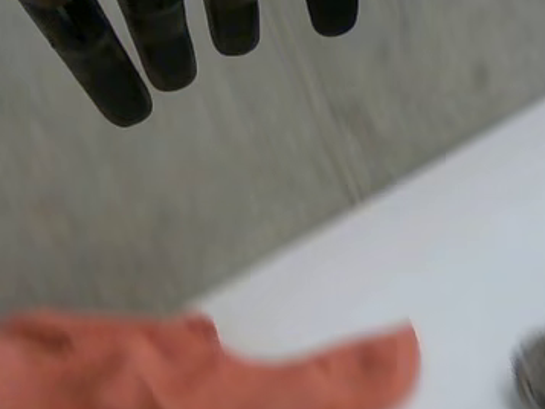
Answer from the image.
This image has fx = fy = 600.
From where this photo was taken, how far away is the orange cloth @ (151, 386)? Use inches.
That's 16.0 inches.

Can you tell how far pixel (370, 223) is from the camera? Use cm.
Close to 65.7 centimeters.

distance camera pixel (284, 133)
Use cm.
Around 67.3 centimeters.

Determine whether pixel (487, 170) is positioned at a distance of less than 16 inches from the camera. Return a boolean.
false

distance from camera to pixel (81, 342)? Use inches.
The depth is 18.8 inches.

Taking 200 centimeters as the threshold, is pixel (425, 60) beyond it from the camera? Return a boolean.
false

